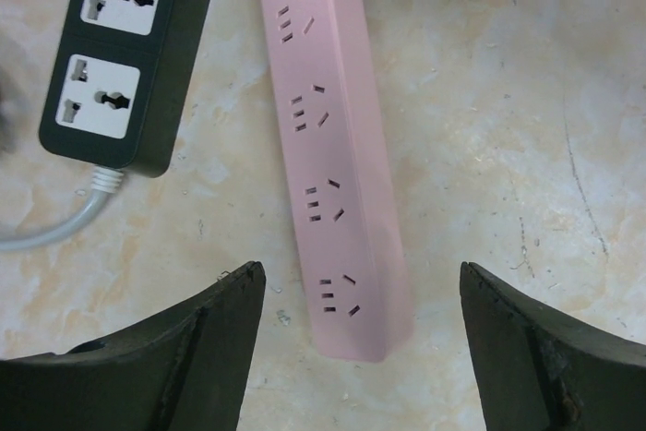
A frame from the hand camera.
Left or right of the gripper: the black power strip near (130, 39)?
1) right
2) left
2
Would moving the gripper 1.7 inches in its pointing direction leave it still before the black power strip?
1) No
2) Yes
2
